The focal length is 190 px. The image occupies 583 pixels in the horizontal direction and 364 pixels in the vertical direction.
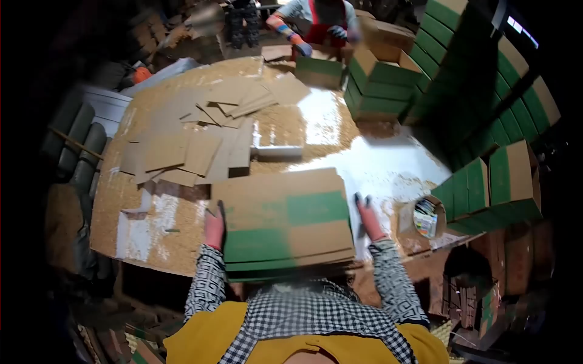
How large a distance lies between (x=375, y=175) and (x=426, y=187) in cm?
30.0

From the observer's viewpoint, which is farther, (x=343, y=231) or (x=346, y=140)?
(x=346, y=140)

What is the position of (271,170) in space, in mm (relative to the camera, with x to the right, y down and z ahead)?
(-91, -68, 755)

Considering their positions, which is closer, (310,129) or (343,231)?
(343,231)

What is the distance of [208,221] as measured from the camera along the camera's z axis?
514 mm

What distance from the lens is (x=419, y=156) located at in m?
0.79

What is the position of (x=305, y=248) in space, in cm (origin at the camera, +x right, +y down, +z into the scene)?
(3.6, 18.4, 53.6)

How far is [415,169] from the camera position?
0.76 meters

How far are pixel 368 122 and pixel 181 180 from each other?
88.9 centimetres

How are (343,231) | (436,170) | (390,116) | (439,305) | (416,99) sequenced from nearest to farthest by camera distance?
(343,231)
(416,99)
(436,170)
(390,116)
(439,305)

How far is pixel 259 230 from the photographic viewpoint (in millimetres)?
542

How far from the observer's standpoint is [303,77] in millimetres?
885

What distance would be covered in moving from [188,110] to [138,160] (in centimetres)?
35.2

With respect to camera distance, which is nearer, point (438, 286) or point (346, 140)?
point (346, 140)

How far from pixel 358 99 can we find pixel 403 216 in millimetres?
536

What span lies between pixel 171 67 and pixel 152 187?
5.776 feet

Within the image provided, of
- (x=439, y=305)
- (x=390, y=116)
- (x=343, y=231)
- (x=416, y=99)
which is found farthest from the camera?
(x=439, y=305)

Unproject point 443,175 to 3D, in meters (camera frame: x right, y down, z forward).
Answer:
(0.821, -0.065, 0.771)

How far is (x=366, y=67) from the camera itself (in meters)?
0.57

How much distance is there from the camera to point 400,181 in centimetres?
73.7

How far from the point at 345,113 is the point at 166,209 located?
96.6 cm

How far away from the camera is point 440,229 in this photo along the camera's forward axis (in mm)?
553

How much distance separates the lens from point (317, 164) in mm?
757
